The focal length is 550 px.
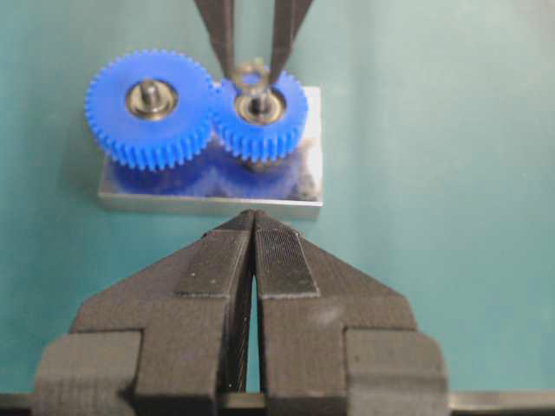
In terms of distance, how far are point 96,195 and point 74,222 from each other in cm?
2.1

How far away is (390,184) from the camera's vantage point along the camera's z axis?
0.351 metres

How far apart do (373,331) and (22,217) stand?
0.297 metres

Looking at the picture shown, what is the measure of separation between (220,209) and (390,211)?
0.344ft

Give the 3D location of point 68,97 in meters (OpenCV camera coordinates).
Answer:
(-0.135, -0.073, 0.373)

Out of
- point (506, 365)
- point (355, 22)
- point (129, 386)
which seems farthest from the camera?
point (355, 22)

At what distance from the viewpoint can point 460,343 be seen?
11.97 inches

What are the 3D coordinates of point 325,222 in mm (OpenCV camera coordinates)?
(35, 11, 336)

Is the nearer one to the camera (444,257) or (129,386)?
(129,386)

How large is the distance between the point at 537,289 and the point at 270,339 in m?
0.287

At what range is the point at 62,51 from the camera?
1.287ft

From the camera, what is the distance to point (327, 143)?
364 mm

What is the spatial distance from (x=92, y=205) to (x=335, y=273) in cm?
26.1

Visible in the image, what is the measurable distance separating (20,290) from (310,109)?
0.206m

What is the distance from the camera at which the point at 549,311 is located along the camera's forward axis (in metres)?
0.315

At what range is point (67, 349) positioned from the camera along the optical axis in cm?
8.1

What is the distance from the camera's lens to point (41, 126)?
0.361 m

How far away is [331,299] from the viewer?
0.089m

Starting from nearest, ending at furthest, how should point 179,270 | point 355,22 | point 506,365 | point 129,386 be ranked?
point 129,386 < point 179,270 < point 506,365 < point 355,22

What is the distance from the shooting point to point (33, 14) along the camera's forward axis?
0.409m

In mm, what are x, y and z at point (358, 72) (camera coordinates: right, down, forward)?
(65, -95, 394)

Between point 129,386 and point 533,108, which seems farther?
point 533,108

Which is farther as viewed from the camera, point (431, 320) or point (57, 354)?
point (431, 320)
